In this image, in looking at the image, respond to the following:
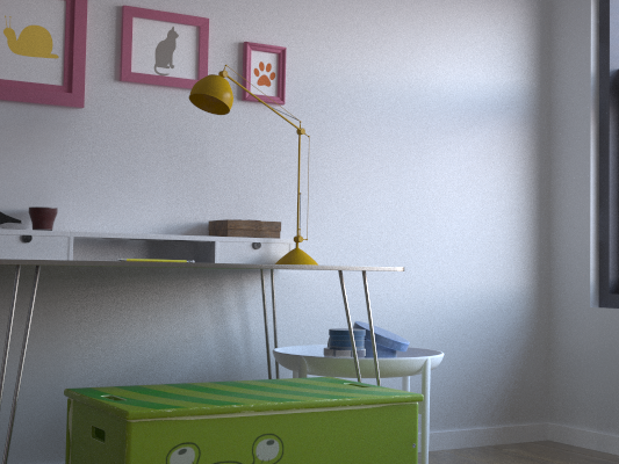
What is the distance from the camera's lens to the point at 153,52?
3.69 metres

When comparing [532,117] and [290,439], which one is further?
[532,117]

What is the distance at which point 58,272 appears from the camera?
3.51 m

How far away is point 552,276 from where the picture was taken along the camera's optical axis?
4.60m

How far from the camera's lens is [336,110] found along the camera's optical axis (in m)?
4.07

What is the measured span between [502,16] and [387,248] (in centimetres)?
120

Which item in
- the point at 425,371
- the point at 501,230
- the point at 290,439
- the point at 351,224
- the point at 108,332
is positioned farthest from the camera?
the point at 501,230

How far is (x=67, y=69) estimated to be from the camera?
3526 millimetres

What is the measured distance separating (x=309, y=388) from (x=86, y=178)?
1243 mm

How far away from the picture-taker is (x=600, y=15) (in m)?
4.45

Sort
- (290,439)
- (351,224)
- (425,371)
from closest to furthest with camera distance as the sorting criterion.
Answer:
(290,439) → (425,371) → (351,224)

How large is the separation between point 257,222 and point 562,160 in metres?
1.60

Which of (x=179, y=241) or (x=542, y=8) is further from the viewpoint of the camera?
(x=542, y=8)

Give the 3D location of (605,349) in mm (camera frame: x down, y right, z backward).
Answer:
(495, 1245, -4300)

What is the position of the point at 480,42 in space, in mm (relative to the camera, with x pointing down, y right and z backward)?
(-828, 744, -4445)

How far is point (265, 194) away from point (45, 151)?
84 centimetres

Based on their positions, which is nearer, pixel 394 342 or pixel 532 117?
pixel 394 342

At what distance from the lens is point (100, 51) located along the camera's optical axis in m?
3.60

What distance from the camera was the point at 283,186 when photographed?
395 centimetres

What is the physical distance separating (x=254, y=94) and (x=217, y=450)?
1.78m

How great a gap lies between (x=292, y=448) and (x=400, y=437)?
1.05ft

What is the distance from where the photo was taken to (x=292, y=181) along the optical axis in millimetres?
3966

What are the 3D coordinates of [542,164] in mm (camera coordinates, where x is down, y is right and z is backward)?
(-307, 1054, -4609)
